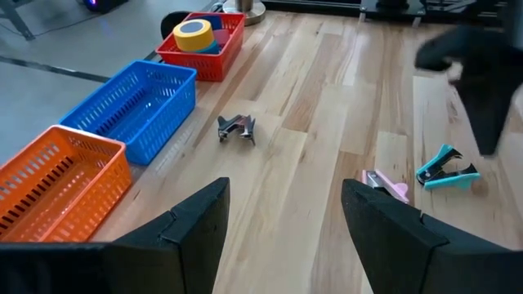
* **fingers-to-red basket at pixel [214, 63] vertical offset, gripper frame:** 4.2 cm up
* **closer to gripper tips (the teal staple remover at pixel [431, 172], the pink staple remover at pixel [386, 184]):** The pink staple remover
* **depth to the dark staple remover at pixel [238, 126]:** 35.3 cm
